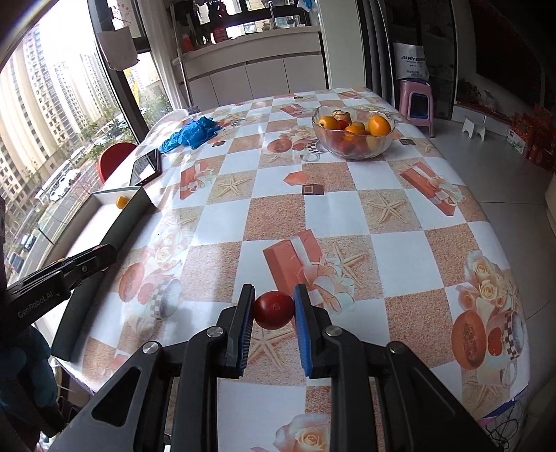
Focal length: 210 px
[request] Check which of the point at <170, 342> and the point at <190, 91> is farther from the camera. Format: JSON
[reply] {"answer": "point at <190, 91>"}
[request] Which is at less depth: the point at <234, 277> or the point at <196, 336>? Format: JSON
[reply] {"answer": "point at <196, 336>"}
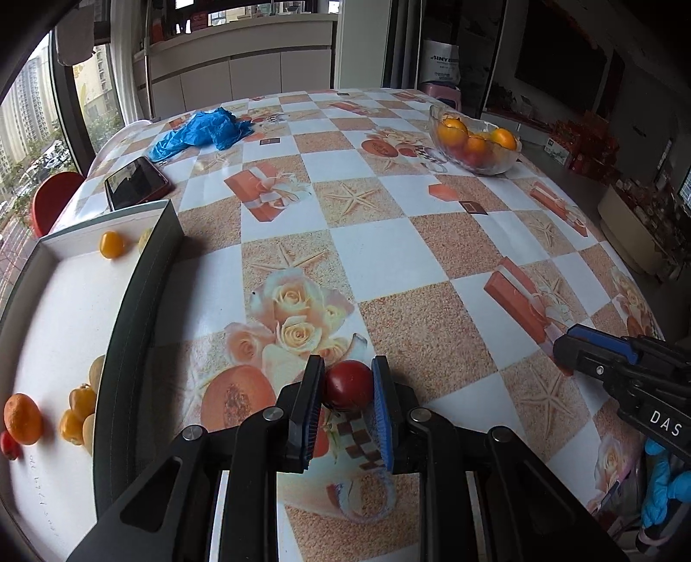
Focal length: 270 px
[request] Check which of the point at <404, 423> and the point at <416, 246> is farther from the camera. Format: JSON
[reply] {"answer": "point at <416, 246>"}
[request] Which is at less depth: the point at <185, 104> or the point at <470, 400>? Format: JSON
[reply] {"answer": "point at <470, 400>"}
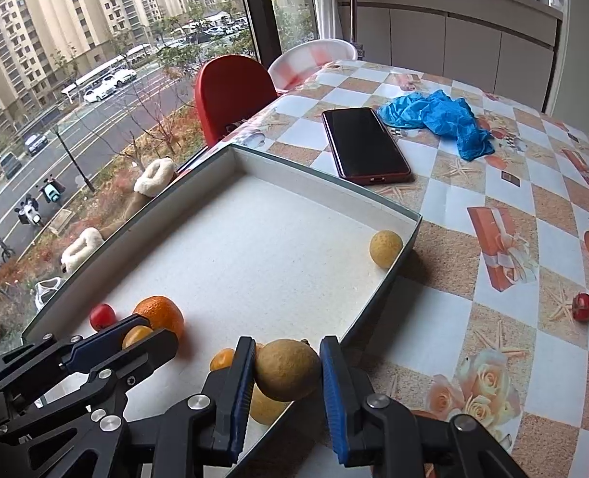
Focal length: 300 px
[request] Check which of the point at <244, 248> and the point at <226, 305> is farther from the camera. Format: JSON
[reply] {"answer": "point at <244, 248>"}
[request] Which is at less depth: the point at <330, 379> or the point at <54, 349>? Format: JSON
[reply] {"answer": "point at <330, 379>"}
